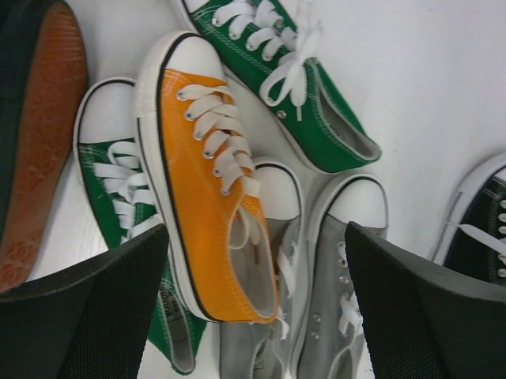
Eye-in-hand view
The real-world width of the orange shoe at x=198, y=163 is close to 3.1 inches.
